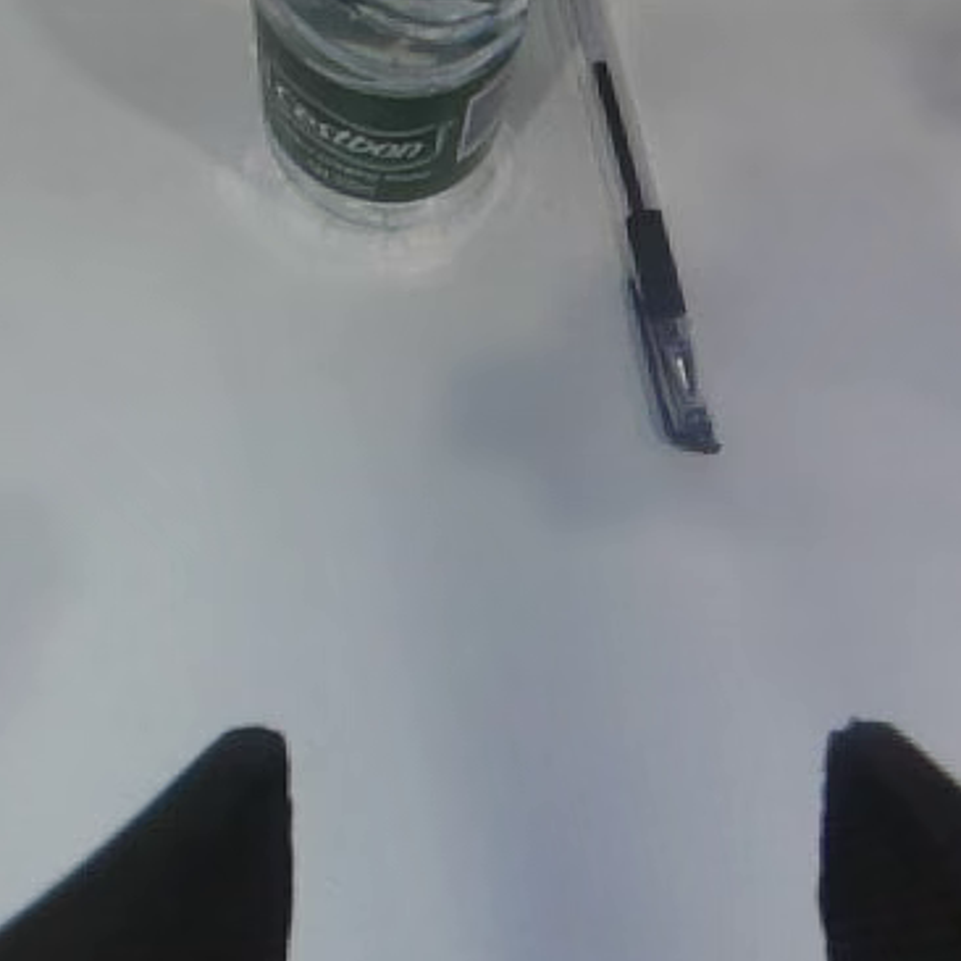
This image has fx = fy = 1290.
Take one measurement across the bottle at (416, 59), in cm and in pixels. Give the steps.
True size ≈ 5.5 cm
Endpoints: (258, 59), (510, 59)
Apparent size = 510 − 258 = 252 px
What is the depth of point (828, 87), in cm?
37.2
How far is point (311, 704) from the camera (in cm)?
31.5
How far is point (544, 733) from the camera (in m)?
0.321
